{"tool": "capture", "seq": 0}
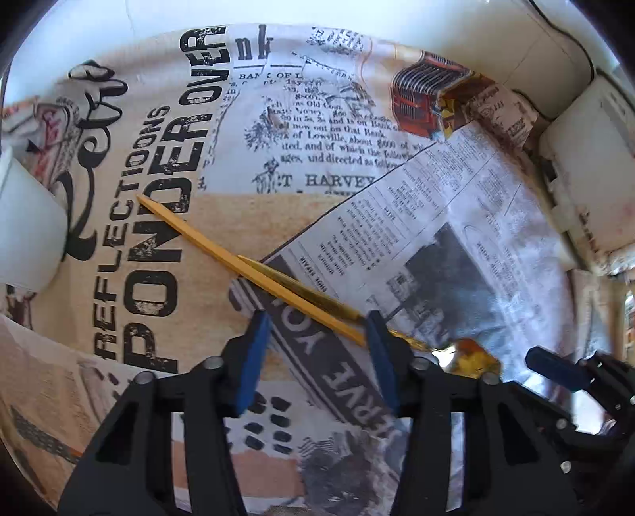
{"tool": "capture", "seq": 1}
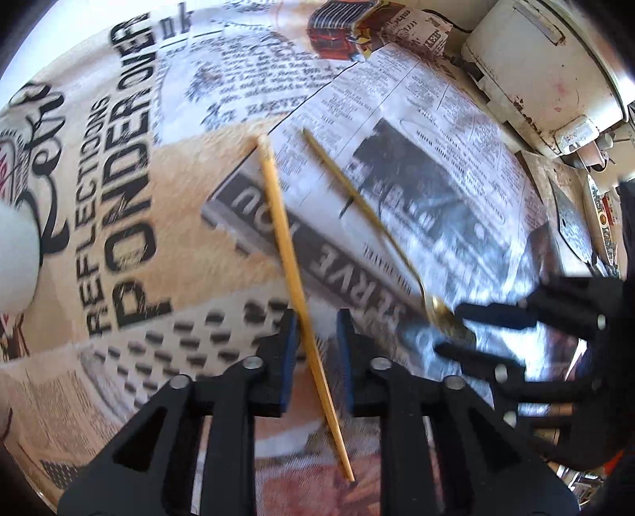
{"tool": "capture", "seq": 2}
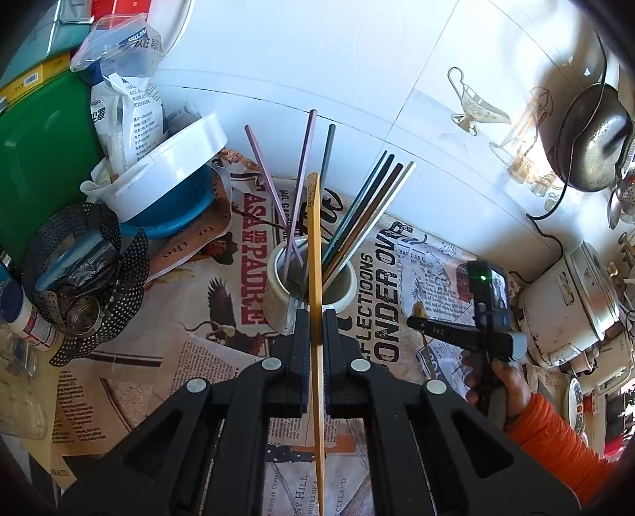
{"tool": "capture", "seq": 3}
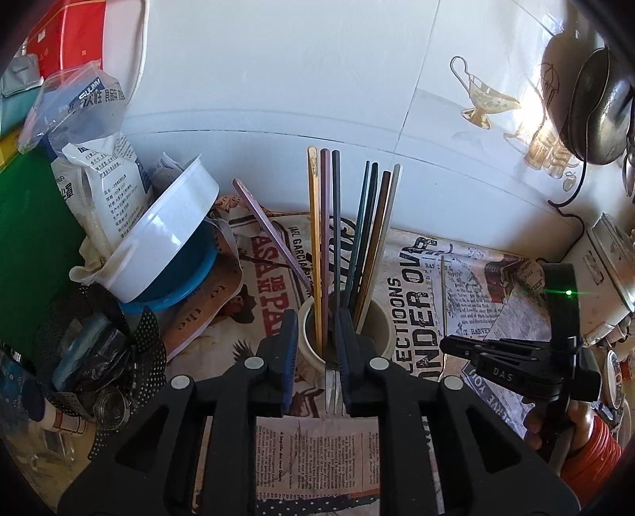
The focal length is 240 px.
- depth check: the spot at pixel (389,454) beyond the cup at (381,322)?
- no
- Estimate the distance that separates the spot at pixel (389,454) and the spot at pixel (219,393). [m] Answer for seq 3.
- 0.056 metres
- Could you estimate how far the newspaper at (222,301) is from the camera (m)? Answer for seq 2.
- 0.284 metres
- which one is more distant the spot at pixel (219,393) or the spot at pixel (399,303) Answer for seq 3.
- the spot at pixel (399,303)
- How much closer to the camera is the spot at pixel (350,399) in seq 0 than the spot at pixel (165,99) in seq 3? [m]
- 0.104 metres
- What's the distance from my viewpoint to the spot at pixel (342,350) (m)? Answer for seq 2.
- 0.087 metres
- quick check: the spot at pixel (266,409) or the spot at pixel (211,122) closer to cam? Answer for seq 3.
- the spot at pixel (266,409)
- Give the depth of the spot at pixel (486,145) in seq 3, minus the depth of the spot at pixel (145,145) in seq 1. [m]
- 0.131 metres
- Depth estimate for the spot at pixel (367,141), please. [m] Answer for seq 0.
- 0.173 metres
